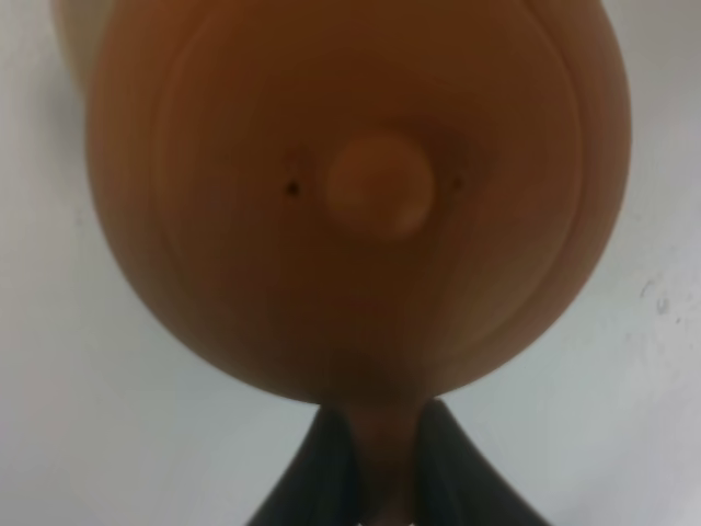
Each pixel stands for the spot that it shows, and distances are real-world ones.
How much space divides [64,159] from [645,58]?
13.3 cm

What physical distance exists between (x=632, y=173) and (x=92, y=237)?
0.13m

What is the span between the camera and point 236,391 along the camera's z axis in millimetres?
185

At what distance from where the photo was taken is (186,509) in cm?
20.7

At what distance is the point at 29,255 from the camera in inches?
6.02

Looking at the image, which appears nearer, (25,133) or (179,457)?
(25,133)

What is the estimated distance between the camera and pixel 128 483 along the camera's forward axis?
19.6 centimetres

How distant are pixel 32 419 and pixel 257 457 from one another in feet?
0.21

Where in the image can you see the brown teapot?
[362,198]

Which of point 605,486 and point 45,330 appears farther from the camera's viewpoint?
point 605,486

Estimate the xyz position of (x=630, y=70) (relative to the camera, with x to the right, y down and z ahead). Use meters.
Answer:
(0.066, -0.046, 0.156)

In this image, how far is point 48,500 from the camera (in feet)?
0.64

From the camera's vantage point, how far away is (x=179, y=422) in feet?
0.61

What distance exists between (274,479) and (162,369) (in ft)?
0.18

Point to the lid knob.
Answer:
(379, 186)

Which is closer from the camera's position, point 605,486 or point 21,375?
point 21,375

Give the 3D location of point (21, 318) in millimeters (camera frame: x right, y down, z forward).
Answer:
(-79, 12, 161)

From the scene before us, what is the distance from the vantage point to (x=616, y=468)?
0.773 ft

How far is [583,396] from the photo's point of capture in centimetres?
21.5
